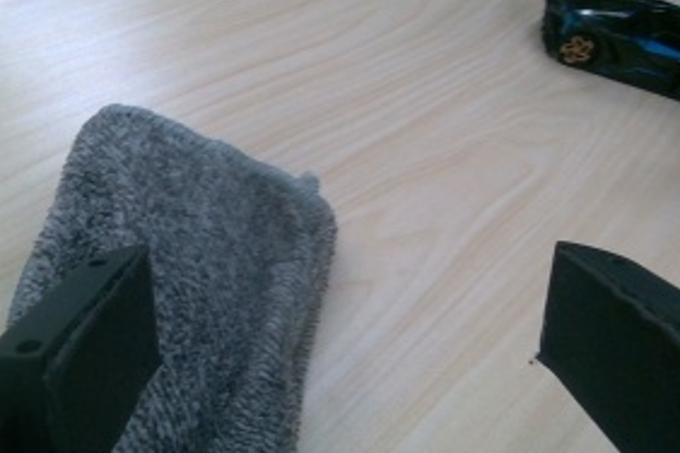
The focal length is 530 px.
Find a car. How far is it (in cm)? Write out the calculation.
Position in the image: (620, 34)
Edges: (642, 87), (674, 6)
Apparent size = √((674 − 642)² + (87 − 6)²) = 87 px
Real size ≈ 5.1 cm
Distance from the camera = focal length × real size ÷ apparent size = 530 × 5.1 ÷ 87 = 31.1 cm
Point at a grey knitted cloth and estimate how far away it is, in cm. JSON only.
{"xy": [162, 189], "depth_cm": 15.9}
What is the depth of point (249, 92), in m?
0.266
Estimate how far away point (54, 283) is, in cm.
14.0
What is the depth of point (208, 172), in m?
0.170
